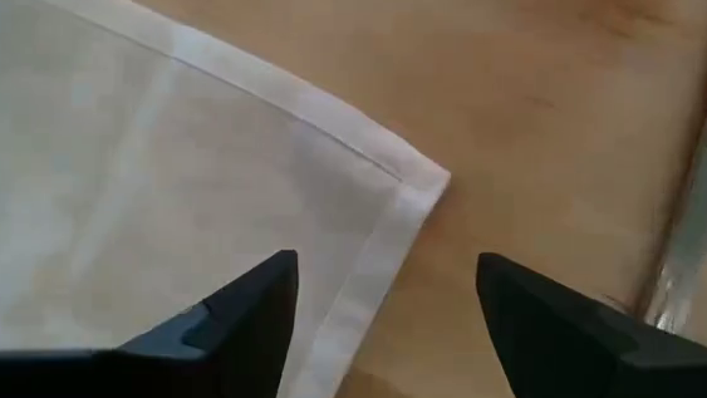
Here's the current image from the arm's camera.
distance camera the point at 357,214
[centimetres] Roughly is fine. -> 15 centimetres
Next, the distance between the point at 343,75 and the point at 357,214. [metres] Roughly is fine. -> 0.05 metres
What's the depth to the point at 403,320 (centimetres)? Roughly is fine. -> 15 centimetres
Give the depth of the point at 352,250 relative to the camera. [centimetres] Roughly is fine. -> 15 centimetres
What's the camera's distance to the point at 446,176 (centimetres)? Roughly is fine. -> 15 centimetres
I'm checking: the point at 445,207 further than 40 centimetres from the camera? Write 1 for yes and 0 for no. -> 0
